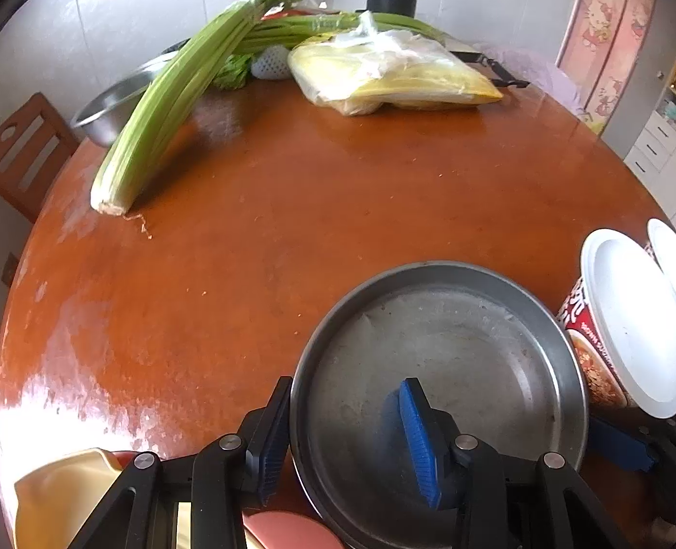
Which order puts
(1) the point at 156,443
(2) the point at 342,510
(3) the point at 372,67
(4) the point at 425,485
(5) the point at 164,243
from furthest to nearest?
(3) the point at 372,67 > (5) the point at 164,243 > (1) the point at 156,443 > (2) the point at 342,510 > (4) the point at 425,485

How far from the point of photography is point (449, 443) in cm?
7.3

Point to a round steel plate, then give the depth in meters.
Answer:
(479,344), 0.134 meters

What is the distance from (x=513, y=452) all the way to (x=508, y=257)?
12.0 cm

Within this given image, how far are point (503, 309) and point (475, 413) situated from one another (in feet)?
0.178

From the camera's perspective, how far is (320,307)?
0.152 m

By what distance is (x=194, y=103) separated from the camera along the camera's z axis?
23.3 centimetres

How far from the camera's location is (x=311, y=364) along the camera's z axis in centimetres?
11.6

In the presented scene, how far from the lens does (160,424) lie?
4.62 inches

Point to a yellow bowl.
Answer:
(56, 499)

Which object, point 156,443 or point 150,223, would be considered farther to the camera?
point 150,223

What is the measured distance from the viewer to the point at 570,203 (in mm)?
209

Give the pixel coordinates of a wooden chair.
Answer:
(18, 145)

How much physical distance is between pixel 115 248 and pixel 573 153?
49.2 cm

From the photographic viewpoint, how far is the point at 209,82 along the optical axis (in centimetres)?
24.0

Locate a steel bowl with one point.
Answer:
(110, 106)

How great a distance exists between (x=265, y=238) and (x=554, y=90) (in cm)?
136.4

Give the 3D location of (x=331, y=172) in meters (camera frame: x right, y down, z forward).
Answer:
(-0.005, -0.075, 0.212)

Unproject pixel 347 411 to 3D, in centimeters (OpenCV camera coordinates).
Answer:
(0.4, 5.8, 11.8)

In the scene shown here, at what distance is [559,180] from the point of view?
0.750 ft

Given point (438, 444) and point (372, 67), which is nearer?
point (438, 444)
